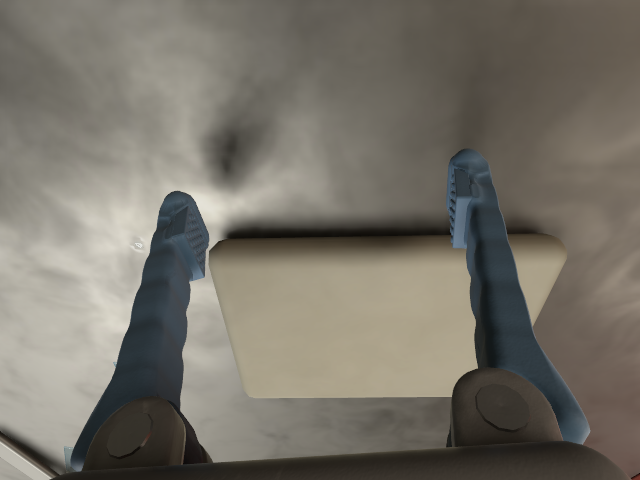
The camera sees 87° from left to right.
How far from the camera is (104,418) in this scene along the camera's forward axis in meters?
0.080

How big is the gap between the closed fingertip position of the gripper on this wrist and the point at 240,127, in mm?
56

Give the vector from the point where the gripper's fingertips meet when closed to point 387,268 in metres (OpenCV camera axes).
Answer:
(0.040, 0.039, 0.026)

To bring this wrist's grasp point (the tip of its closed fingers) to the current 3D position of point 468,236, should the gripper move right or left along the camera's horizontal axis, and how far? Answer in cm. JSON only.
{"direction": "right", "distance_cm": 5.5}

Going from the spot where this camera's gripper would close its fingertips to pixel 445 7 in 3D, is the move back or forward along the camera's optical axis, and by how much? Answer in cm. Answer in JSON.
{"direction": "back", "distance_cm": 2.7}

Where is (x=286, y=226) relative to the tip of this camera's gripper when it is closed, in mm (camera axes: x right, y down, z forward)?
(-21, 13, 39)

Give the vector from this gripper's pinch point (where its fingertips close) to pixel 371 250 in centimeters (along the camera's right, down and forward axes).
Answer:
(3.0, 2.8, 2.5)

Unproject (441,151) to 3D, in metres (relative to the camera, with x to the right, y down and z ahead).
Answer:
(0.066, -0.048, 0.186)

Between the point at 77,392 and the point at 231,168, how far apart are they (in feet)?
0.960

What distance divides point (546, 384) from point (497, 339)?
1.3 cm

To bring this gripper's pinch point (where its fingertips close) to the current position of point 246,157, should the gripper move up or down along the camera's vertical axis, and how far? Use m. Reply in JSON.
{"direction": "up", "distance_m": 0.024}

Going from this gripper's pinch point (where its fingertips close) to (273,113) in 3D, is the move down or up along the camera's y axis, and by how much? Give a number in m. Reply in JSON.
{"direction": "up", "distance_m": 0.043}

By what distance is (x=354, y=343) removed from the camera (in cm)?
24.2

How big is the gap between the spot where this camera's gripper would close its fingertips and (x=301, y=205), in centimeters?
3.2

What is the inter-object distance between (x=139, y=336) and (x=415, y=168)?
15.7 centimetres

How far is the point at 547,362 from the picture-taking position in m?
0.074

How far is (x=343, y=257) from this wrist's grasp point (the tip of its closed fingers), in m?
0.043

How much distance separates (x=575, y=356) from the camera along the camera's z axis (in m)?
0.288

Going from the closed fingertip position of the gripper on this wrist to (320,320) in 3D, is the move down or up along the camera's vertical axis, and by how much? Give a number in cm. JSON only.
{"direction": "down", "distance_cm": 7.6}

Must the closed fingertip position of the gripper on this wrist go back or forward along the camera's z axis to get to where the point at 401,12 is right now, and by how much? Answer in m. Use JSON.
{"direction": "back", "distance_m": 0.026}
